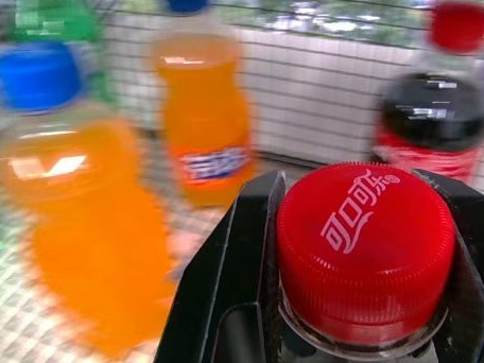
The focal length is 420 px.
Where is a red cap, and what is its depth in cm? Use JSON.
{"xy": [365, 246], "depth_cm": 6.6}
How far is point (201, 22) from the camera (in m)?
0.254
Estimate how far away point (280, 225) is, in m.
0.071
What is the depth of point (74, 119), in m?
0.165
